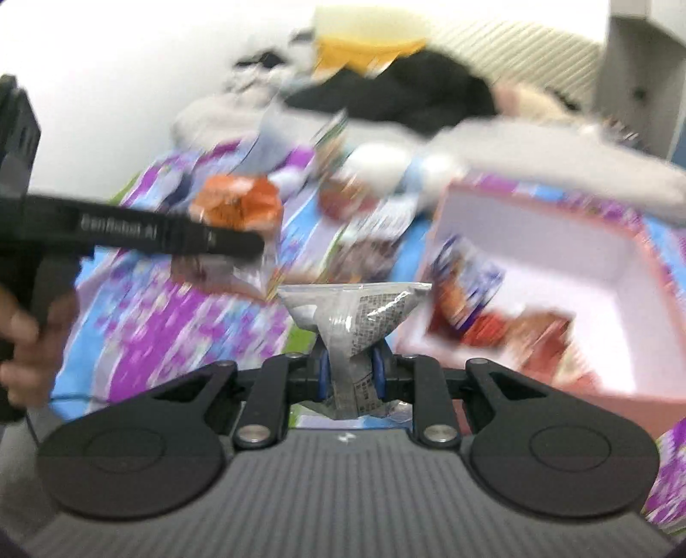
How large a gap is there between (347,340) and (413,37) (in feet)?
6.526

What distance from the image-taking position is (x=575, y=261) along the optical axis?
0.427 meters

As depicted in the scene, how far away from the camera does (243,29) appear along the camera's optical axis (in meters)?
1.599

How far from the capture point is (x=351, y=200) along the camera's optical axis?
0.531m

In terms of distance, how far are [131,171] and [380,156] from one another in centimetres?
121.7

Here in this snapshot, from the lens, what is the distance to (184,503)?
1.35 inches

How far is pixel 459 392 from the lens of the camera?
85mm

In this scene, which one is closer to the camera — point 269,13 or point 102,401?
point 102,401

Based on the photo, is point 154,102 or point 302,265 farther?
point 154,102

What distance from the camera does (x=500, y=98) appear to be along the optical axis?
979mm

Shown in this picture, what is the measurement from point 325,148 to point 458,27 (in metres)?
1.524

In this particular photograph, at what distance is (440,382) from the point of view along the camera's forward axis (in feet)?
0.257

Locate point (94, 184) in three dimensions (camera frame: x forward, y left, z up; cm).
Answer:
(95.4, 103.2, 32.9)

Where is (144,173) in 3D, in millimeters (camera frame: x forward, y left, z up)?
(745, 586, 264)

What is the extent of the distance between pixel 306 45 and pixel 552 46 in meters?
1.586

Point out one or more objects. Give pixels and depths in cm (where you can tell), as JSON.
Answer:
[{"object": "silver packet", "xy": [356, 318], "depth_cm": 10.7}, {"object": "pink box", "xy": [609, 275], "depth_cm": 40.7}, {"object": "orange packet", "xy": [236, 206]}]

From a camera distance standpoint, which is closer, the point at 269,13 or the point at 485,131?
the point at 485,131

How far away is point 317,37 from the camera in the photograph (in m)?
1.601
